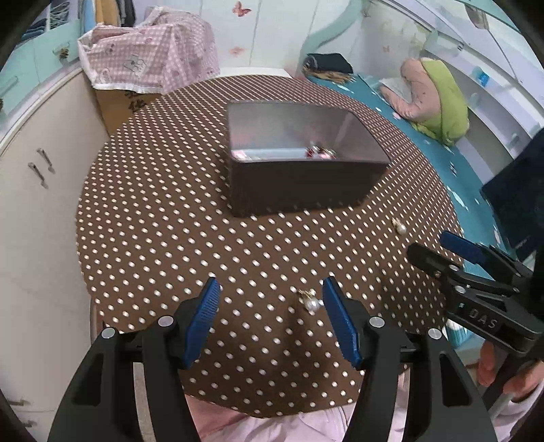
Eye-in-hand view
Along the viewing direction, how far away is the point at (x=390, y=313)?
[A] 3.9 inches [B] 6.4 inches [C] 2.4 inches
B
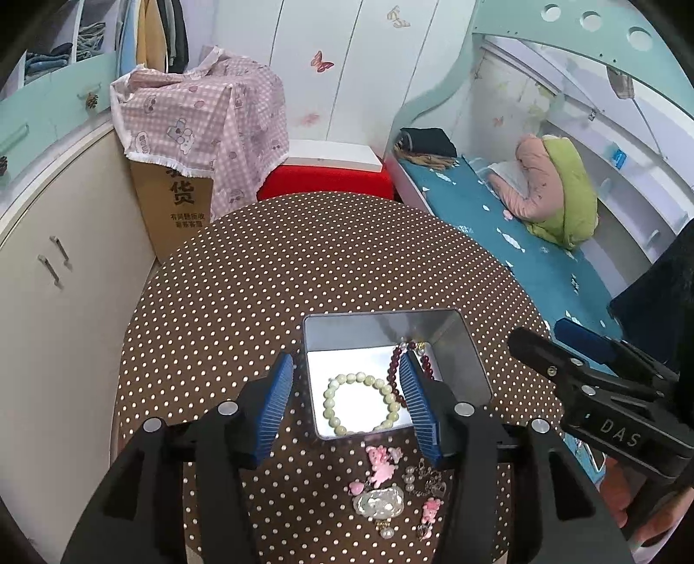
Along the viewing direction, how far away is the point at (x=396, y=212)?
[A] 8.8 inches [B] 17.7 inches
B
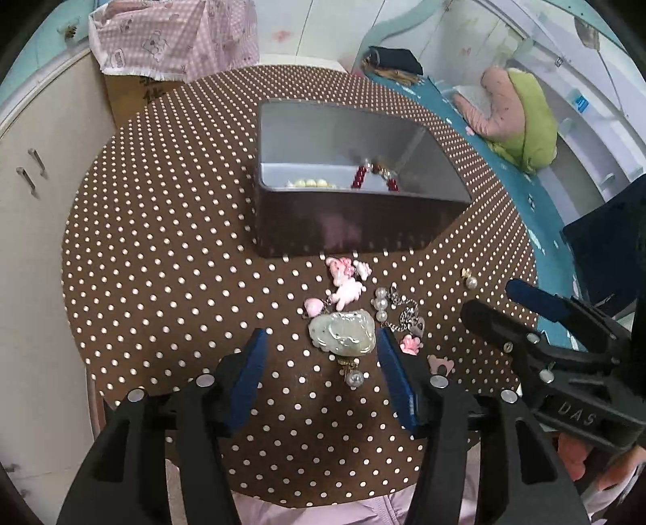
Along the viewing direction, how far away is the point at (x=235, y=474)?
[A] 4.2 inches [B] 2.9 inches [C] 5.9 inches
A
